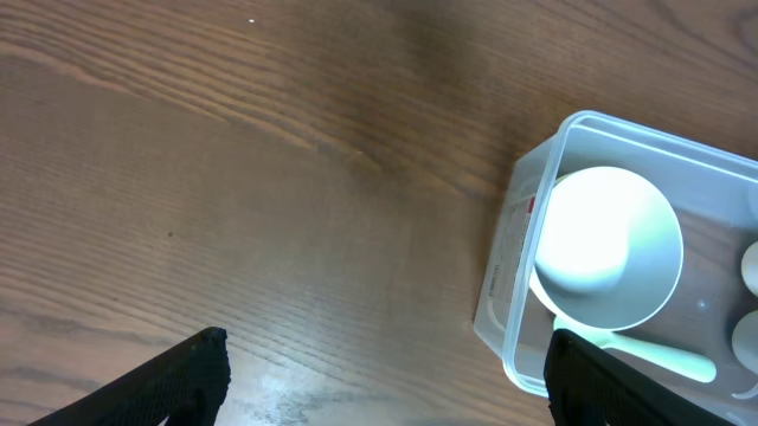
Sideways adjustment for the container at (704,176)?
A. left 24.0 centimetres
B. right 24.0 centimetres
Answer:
B
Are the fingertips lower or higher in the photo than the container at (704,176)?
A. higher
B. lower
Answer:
B
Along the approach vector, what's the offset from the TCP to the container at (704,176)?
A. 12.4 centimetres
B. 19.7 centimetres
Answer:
B
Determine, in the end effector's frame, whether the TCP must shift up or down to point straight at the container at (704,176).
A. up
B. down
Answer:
B
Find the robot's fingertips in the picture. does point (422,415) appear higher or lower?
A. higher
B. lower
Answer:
B
